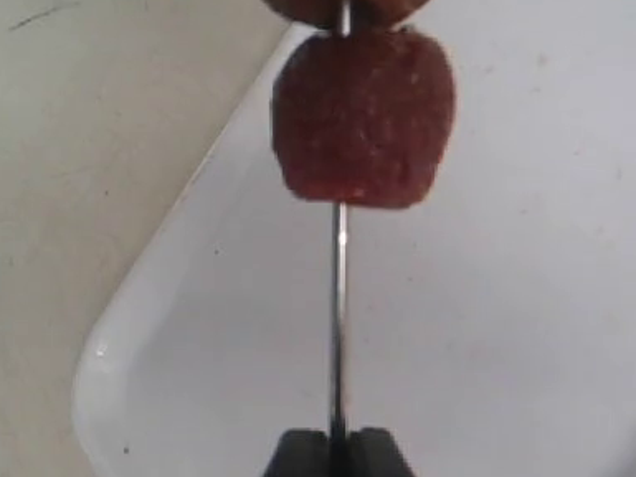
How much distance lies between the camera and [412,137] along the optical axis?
3.95 inches

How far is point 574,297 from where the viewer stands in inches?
7.59

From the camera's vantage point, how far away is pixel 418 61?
0.330 ft

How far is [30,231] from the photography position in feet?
1.189

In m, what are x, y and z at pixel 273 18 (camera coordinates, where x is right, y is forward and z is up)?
(-0.017, 0.306, 0.082)

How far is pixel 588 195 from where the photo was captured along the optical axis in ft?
0.655

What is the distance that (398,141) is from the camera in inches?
3.93

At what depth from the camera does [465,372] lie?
0.204m

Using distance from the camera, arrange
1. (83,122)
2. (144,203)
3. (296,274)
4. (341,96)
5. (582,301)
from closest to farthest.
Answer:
(341,96), (582,301), (296,274), (144,203), (83,122)

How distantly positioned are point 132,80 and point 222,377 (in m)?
0.156

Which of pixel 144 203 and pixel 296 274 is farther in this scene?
pixel 144 203

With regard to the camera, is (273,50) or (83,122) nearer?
(273,50)

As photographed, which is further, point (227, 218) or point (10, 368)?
point (10, 368)

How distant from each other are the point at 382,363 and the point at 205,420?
6.7cm

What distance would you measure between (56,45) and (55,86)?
1.04 inches

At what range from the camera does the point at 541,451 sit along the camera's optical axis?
0.185m

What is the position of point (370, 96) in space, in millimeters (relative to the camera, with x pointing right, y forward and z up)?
(6, 99, 17)

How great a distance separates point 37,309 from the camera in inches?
13.33

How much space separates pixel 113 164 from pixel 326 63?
254 millimetres

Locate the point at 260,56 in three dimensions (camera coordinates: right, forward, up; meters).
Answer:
(-0.021, 0.303, 0.067)

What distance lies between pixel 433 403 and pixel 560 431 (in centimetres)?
3.4

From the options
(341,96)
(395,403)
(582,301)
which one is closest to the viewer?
(341,96)

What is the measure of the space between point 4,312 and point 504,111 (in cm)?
23.6
